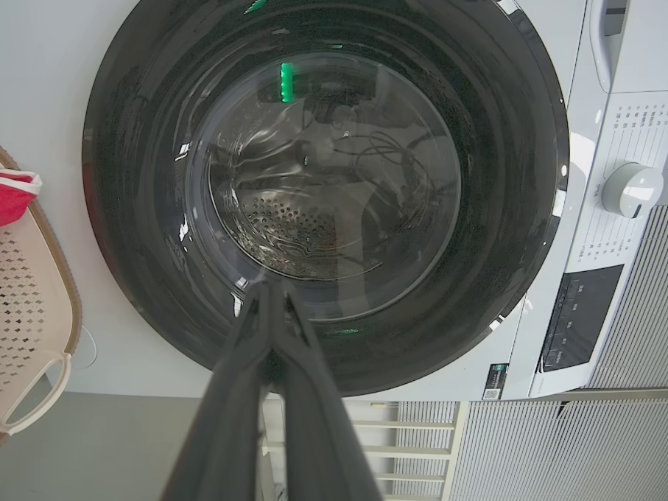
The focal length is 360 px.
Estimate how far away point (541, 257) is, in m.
0.320
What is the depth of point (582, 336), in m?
0.414
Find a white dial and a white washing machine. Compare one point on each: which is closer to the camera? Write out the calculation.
White dial: at (633, 183), depth ≈ 31.9 cm
White washing machine: at (342, 131), depth ≈ 35.2 cm
Compare the depths: 31.9 < 35.2
Closer: white dial
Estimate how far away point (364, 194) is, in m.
0.376
